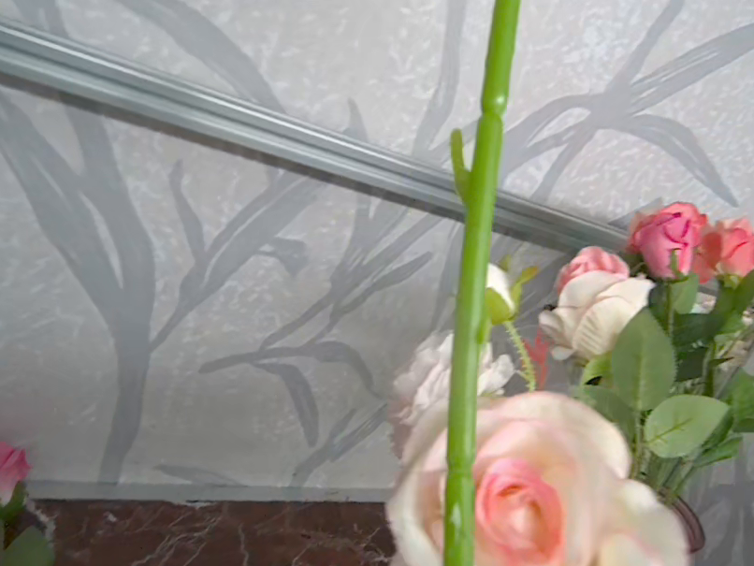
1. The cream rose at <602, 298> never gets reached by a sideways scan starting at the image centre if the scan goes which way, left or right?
Left
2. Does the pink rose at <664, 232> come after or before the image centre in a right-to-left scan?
Before
